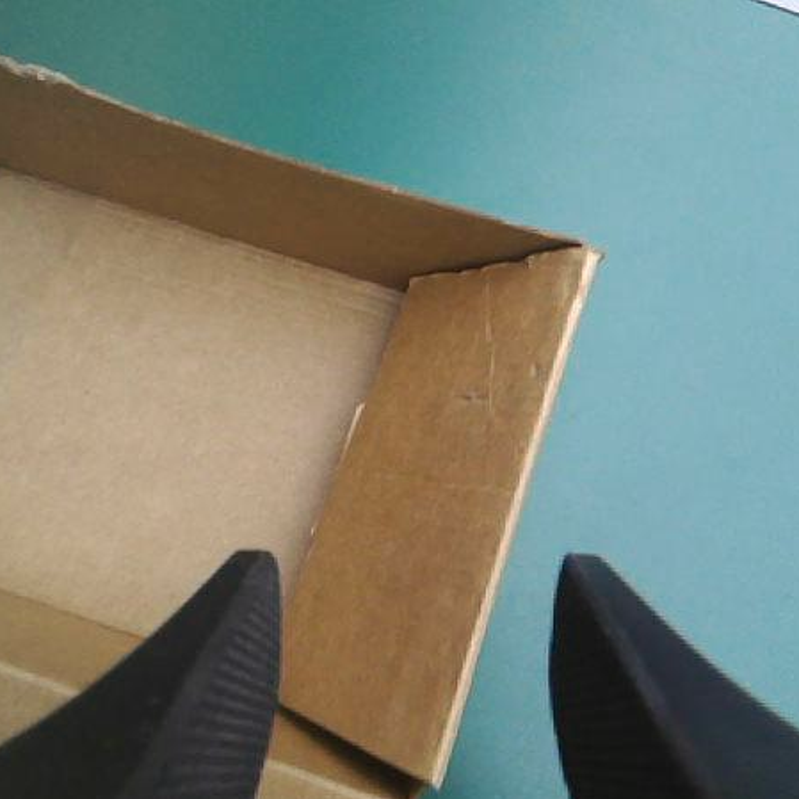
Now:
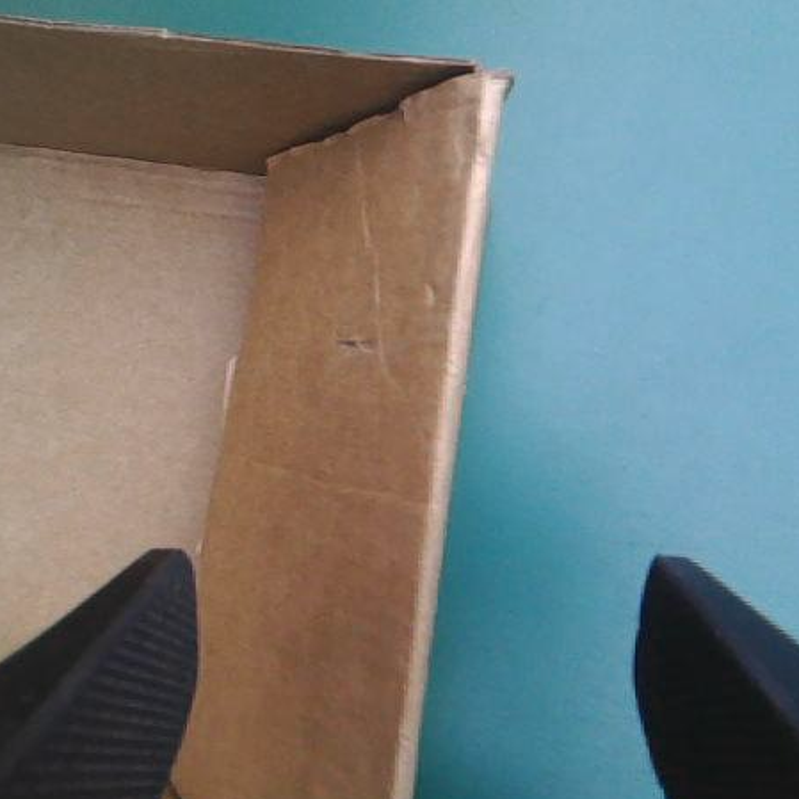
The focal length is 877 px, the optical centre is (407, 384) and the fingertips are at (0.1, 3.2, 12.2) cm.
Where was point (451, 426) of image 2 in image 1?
[535, 448]
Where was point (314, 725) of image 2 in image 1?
[406, 629]
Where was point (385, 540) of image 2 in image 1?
[480, 513]
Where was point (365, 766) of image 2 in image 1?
[446, 647]
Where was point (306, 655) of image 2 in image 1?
[405, 588]
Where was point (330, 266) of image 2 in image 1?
[455, 349]
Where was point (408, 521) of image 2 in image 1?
[499, 501]
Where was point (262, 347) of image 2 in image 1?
[389, 398]
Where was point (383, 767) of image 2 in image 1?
[460, 647]
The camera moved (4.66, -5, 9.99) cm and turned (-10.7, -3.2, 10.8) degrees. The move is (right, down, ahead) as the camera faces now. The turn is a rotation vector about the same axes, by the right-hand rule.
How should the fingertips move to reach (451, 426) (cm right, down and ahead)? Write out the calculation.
In image 1: (535, 448)
Lens distortion: small
Without the rotation = (535, 448) rotated by (10.7, 3.2, -10.8) degrees = (581, 254)
Parallax in y = 254 - 426 = -172 px
Pixels from centre = 254 - 384 = -130 px
Depth = (focal length * move down - pixels from centre * move ahead) / parallax = (877 * (-5) - (-130) * 9.99) / (-172) = (-4385 - (-1298.7)) / (-172) = -3086.3 / (-172) = 17.9 cm
Right of the camera = (x - centre x) * depth / focal length = (451 - 407) * 17.9 / 877 = 0.9 cm
Down from the camera = (y - centre y) * depth / focal length = (426 - 384) * 17.9 / 877 = 0.9 cm
Offset = (right, down, depth) - fingertips = (0.9, 0.9, 17.9) - (0.1, 3.2, 12.2) = (0.8, -2.3, 5.7) cm
Between the fingers? no
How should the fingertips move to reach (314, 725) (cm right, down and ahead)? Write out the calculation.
In image 1: (406, 629)
Lens distortion: small
Without the rotation = (406, 629) rotated by (10.7, 3.2, -10.8) degrees = (484, 452)
Parallax in y = 452 - 725 = -273 px
Pixels from centre = 452 - 384 = 68 px
Depth = (focal length * move down - pixels from centre * move ahead) / parallax = (877 * (-5) - 68 * 9.99) / (-273) = (-4385 - 679.32) / (-273) = -5064.32 / (-273) = 18.6 cm
Right of the camera = (x - centre x) * depth / focal length = (314 - 407) * 18.6 / 877 = -2.0 cm
Down from the camera = (y - centre y) * depth / focal length = (725 - 384) * 18.6 / 877 = 7.2 cm
Offset = (right, down, depth) - fingertips = (-2.0, 7.2, 18.6) - (0.1, 3.2, 12.2) = (-2.1, 4.0, 6.4) cm
Between the fingers? no
